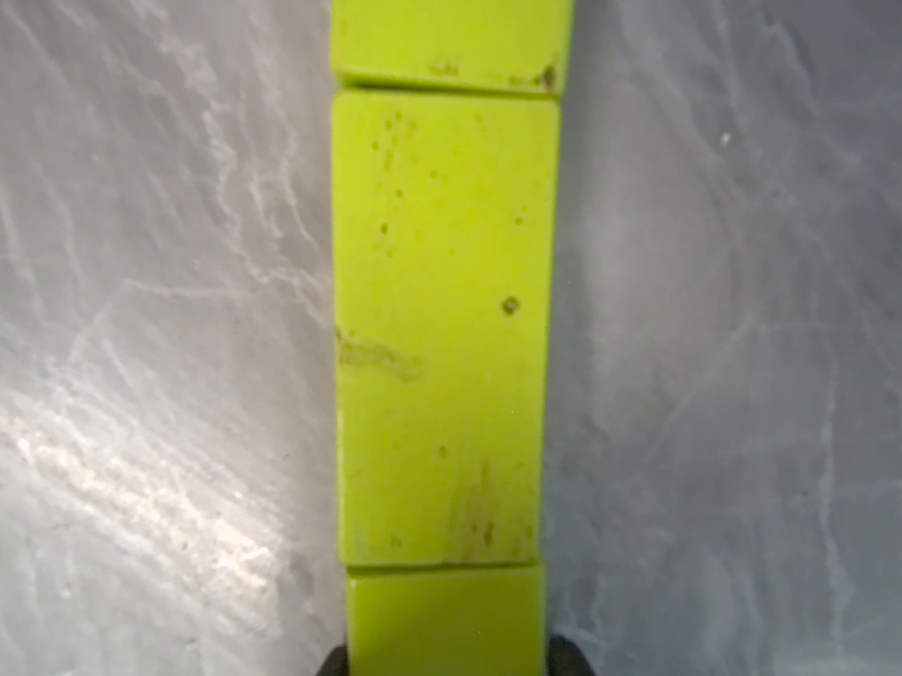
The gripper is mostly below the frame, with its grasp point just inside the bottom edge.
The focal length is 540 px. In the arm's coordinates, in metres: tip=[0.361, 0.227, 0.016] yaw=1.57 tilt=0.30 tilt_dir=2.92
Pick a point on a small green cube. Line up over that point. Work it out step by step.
Small green cube: at (446, 614)
Where the gripper would land: (459, 673)
Gap right in the image ≈ -0.003 m
Gap up in the image ≈ 0.018 m
Image right, in the arm's axes = (cos(yaw), sin(yaw)) = (cos(1.57), sin(1.57)) = (0.001, 1.000)
Image up, in the arm's axes = (-sin(yaw), cos(yaw)) = (-1.000, 0.001)
Move = gap right × image right + gap up × image up = -0.003 × (0.001, 1.000) + 0.018 × (-1.000, 0.001) = (-0.018, -0.003) m
Target = tip + move = (0.361, 0.227) + (-0.018, -0.003) = (0.343, 0.224) m
Distance to move = √((-0.018)² + (-0.003)²) = 0.018 m
Lined up before moving (within 0.02 m)? 0.018 < 0.02, so yes
